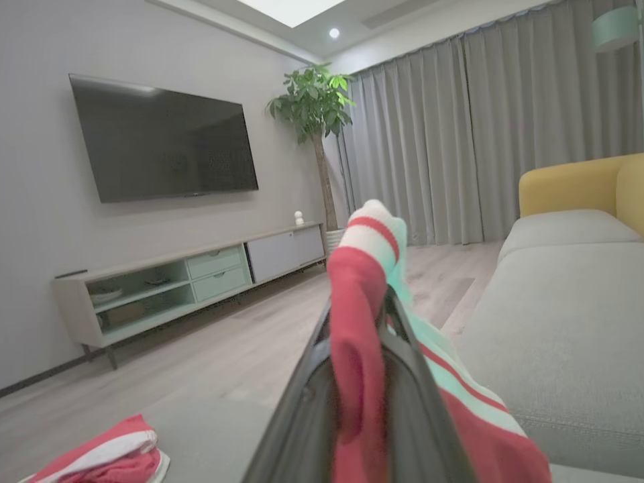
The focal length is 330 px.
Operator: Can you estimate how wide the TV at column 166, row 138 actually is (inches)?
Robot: 28.4 in
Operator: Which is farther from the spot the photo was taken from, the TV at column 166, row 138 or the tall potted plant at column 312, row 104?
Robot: the tall potted plant
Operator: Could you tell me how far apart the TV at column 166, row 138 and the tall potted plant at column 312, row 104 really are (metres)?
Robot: 1.451 m
